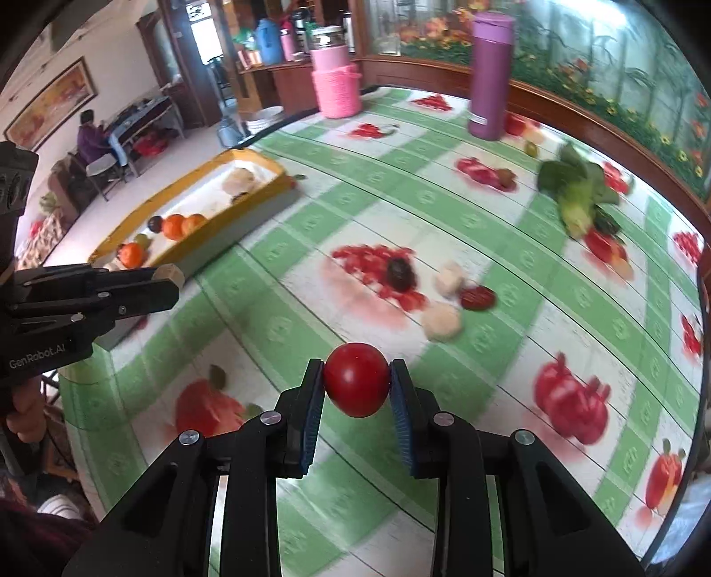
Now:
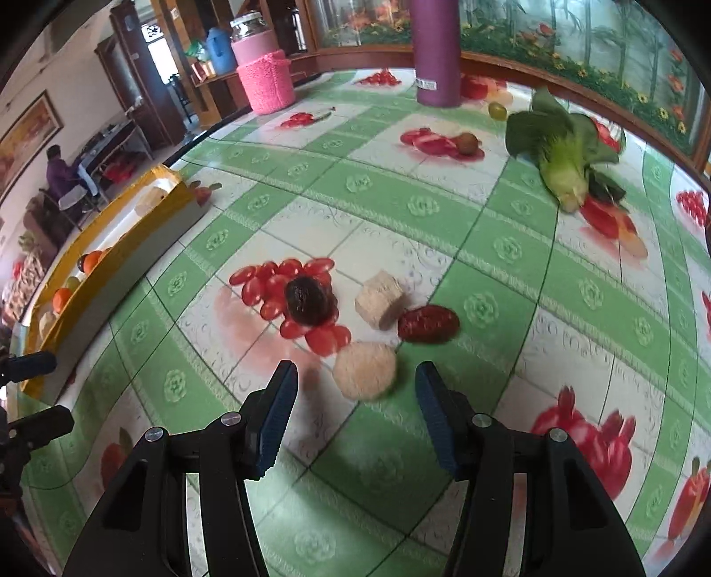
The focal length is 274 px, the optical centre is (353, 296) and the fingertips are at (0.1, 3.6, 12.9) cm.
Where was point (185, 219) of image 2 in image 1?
[282, 201]
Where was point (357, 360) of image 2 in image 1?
[439, 312]
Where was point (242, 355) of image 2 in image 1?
[345, 307]
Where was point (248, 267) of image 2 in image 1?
[346, 246]
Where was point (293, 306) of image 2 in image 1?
[392, 276]
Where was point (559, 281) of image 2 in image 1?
[561, 285]
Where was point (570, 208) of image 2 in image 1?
[575, 236]
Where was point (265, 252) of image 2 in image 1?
[358, 237]
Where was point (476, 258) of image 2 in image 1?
[506, 262]
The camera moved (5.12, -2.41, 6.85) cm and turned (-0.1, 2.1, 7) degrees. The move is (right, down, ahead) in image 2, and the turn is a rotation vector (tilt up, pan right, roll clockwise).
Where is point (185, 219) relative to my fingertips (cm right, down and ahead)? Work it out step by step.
In image 1: (282, 201)
Lens distortion: too large to triangulate
Depth ≈ 20.8 cm
Right of the camera ≈ -15.2 cm
Down from the camera ≈ -6.9 cm
From the fingertips = (right, down, depth) - fingertips = (-15.2, -6.9, 20.8) - (0.1, 3.6, 12.9) = (-15.3, -10.5, 7.9) cm
Between the fingers? no
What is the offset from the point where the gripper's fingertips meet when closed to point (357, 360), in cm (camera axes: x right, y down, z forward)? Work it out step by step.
In image 1: (439, 312)
Lens distortion: too large to triangulate
Depth ≈ 11.8 cm
Right of the camera = (x - centre x) · depth / focal length = (357 - 353) · 11.8 / 274 = 0.2 cm
Down from the camera = (y - centre y) · depth / focal length = (360 - 296) · 11.8 / 274 = 2.8 cm
From the fingertips = (right, down, depth) - fingertips = (0.2, 2.8, 11.8) - (0.1, 3.6, 12.9) = (0.1, -0.8, -1.1) cm
Between the fingers? maybe
